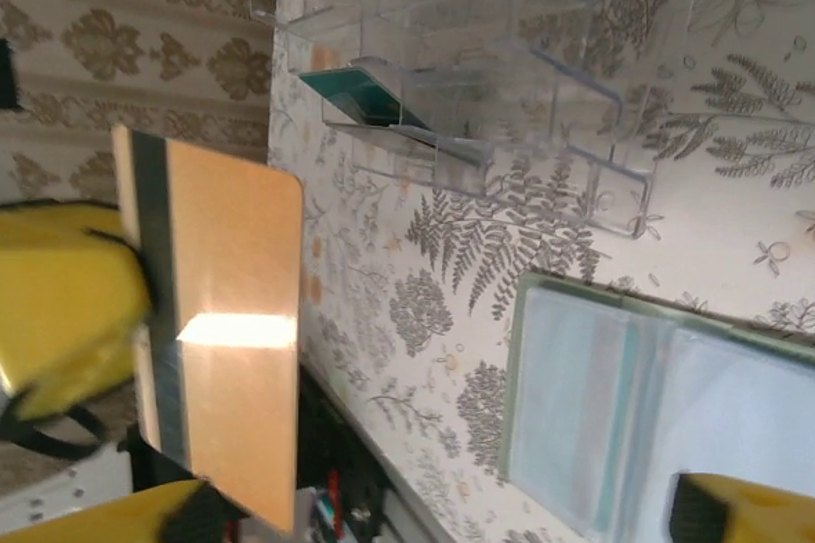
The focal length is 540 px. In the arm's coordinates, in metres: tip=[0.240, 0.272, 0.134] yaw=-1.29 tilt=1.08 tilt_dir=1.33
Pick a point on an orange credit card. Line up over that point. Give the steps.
Orange credit card: pixel (236, 242)
Where the gripper would land: (785, 416)
Offset right in the image ≈ -0.025 m
Offset up in the image ≈ 0.047 m
Image right, in the arm's axes = (cos(yaw), sin(yaw)) = (cos(-1.29), sin(-1.29)) = (0.277, -0.961)
Image up, in the arm's axes = (-sin(yaw), cos(yaw)) = (0.961, 0.277)
Move = offset right × image right + offset up × image up = -0.025 × (0.277, -0.961) + 0.047 × (0.961, 0.277) = (0.038, 0.037) m
Target = tip + move = (0.240, 0.272) + (0.038, 0.037) = (0.278, 0.309) m
Length of the move = √(0.038² + 0.037²) = 0.053 m
Already lined up (within 0.02 m)? 0.053 ≥ 0.02, so no
